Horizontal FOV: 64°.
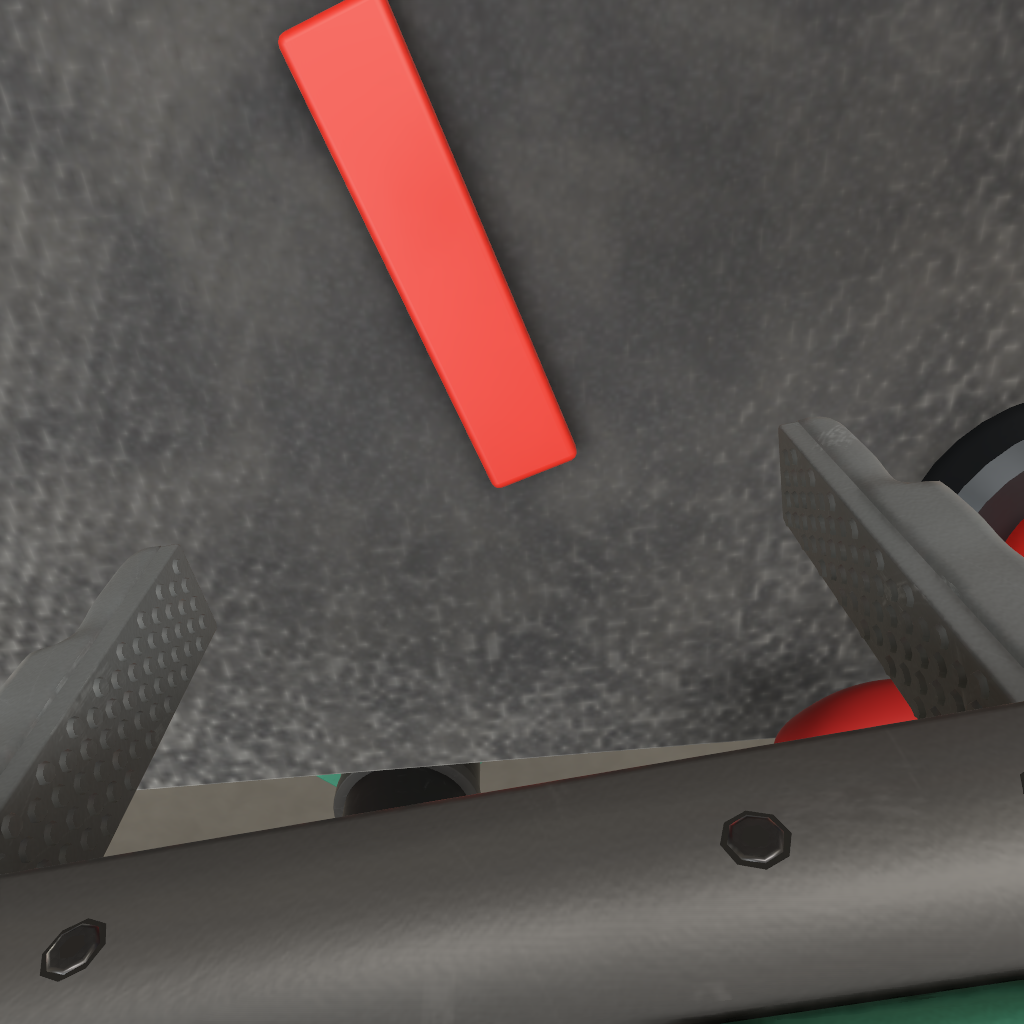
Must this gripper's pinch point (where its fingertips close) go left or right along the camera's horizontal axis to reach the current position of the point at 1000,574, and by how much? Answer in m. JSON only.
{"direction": "right", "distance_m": 0.063}

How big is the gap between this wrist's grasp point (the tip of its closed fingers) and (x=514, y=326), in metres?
0.12

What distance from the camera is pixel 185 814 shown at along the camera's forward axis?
5.069 ft

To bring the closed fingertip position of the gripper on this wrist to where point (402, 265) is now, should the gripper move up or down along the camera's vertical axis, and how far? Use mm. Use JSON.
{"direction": "up", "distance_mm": 78}

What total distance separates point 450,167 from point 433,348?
0.05m

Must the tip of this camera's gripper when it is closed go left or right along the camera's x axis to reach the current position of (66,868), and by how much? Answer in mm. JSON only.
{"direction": "left", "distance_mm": 31}

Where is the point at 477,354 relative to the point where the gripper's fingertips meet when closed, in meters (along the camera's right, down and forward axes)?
(-0.005, -0.054, 0.108)

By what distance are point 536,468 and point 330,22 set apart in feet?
0.47

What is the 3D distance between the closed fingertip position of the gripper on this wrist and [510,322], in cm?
12.1

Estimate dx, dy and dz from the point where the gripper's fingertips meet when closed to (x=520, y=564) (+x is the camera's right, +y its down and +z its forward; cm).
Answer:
(0.9, 1.7, 15.7)

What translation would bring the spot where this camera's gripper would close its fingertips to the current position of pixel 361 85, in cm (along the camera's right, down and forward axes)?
(-3.6, -12.1, 7.2)

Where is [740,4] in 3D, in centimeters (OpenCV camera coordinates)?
(6.4, -14.1, 22.6)

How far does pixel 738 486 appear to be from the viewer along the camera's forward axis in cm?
29.7

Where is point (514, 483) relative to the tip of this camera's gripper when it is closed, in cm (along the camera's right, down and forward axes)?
(0.6, -1.4, 14.1)

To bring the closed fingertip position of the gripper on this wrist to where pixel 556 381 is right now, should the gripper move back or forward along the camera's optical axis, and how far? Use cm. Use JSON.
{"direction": "forward", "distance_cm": 12.4}

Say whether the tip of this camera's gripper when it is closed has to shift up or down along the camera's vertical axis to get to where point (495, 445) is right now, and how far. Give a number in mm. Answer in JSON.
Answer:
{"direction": "up", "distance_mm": 26}

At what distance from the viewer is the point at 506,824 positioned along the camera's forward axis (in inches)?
2.44

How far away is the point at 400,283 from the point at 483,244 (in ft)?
0.09

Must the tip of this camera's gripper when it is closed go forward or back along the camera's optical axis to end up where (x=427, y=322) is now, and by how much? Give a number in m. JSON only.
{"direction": "forward", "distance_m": 0.103}

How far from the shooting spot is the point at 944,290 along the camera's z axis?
0.27 m
